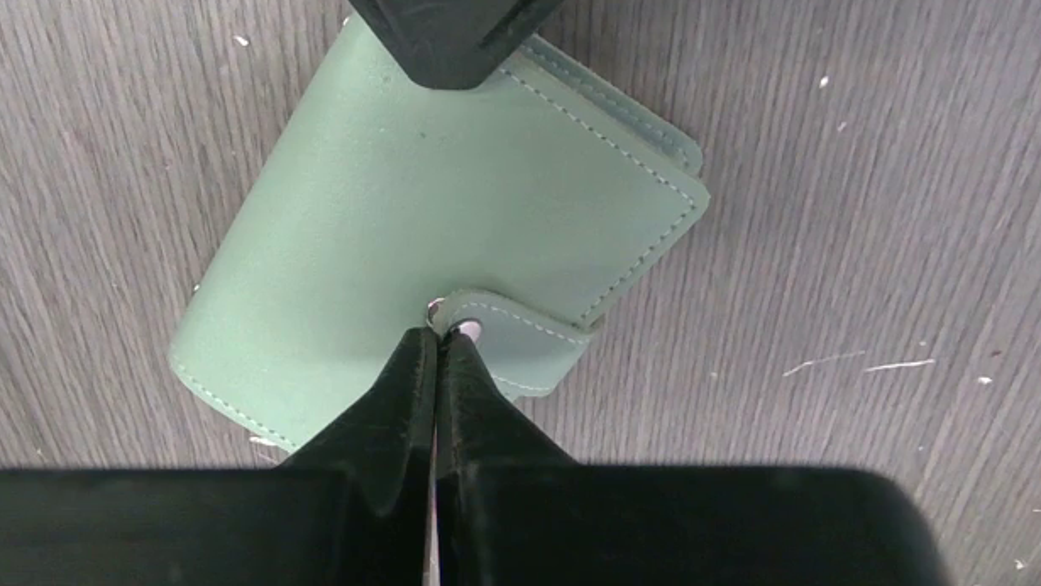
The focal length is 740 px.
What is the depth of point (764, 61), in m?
0.148
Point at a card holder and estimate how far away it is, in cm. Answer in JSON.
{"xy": [495, 200], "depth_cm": 13.8}
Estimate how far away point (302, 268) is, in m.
0.147
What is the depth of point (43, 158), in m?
0.159
